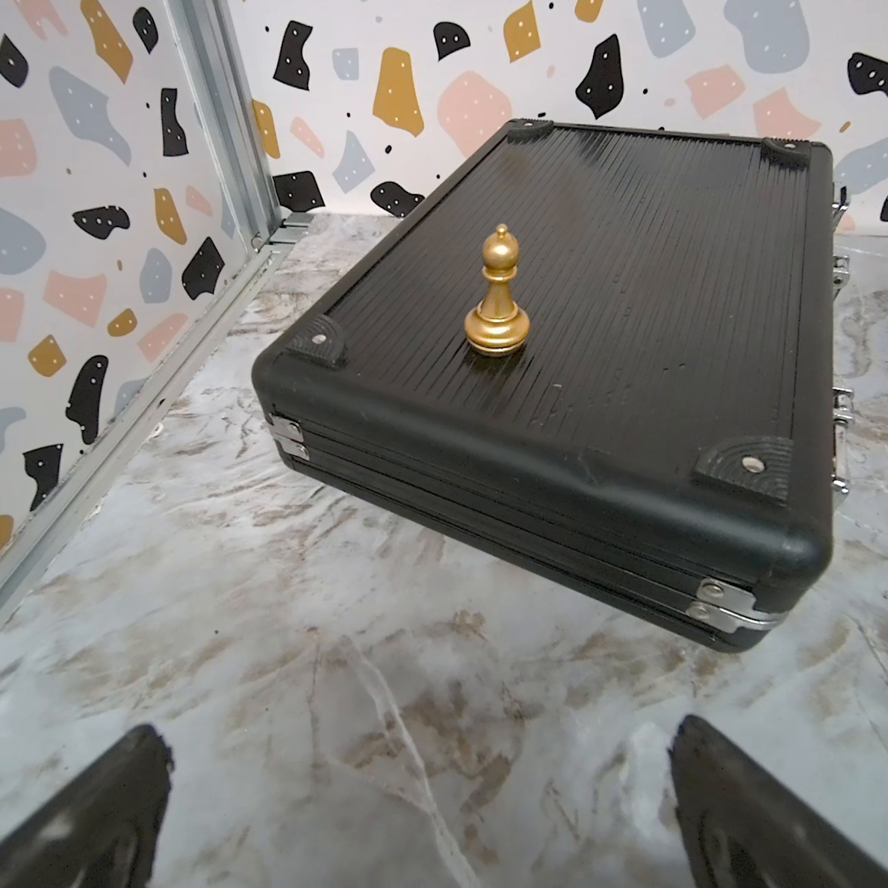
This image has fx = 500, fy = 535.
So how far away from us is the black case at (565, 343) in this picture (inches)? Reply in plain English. From where the picture was taken, the black case at (565, 343) is about 7.7 in away.
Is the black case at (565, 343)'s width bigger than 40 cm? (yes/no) no
